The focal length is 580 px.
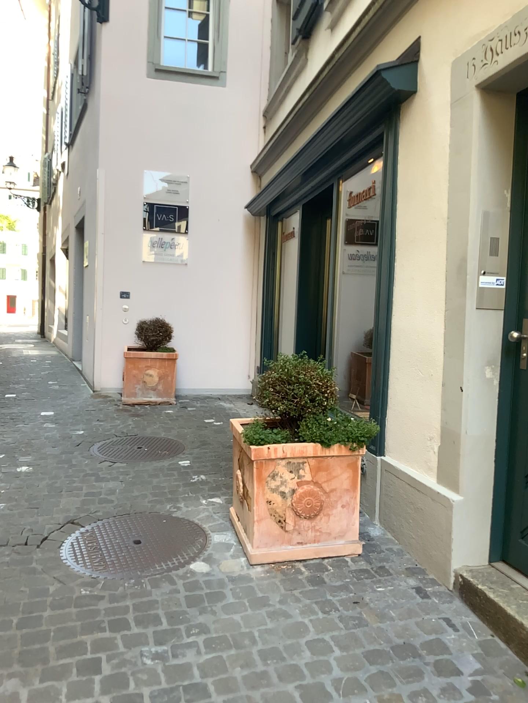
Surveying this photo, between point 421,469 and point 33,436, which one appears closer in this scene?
point 421,469

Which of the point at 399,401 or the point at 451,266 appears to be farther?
the point at 399,401

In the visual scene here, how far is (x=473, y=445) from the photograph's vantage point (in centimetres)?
253

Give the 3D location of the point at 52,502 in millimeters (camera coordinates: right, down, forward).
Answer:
(-1235, 890, 3393)

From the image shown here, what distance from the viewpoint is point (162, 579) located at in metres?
2.57

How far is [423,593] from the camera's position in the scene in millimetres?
2516

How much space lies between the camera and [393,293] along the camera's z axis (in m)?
3.13

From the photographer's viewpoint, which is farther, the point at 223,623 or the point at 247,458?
the point at 247,458

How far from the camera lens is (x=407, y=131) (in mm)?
3020

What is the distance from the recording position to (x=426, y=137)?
285 cm

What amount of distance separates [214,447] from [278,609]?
89.4 inches

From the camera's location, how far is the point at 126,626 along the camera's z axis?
2.22m

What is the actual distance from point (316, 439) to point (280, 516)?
39 cm

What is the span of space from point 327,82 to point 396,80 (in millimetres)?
1328

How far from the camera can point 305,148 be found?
14.0 ft

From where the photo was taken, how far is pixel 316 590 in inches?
98.6

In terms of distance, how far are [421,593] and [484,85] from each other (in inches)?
84.9

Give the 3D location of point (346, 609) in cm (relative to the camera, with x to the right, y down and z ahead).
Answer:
(33, 105, 236)

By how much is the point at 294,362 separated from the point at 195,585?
3.65 feet

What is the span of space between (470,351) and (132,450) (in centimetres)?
280

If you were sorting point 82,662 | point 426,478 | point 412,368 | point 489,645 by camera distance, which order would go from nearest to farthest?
point 82,662
point 489,645
point 426,478
point 412,368

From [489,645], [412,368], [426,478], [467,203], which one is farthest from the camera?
[412,368]

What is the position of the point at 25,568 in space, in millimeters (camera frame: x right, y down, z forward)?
(-1080, 985, 2627)
